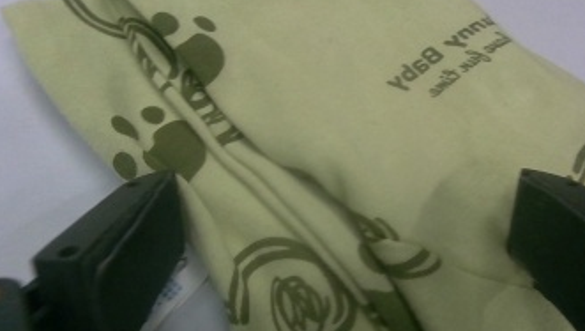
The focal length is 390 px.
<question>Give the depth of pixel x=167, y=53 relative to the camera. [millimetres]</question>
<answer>around 114 millimetres</answer>
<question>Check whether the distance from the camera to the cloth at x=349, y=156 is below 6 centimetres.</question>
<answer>no</answer>
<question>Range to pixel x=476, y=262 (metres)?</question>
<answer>around 0.091 metres</answer>
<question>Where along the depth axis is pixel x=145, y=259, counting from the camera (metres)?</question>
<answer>around 0.073 metres</answer>
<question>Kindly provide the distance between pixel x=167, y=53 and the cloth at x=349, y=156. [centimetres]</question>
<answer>around 6.2 centimetres</answer>
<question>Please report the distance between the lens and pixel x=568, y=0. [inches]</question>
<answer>around 8.0 inches</answer>
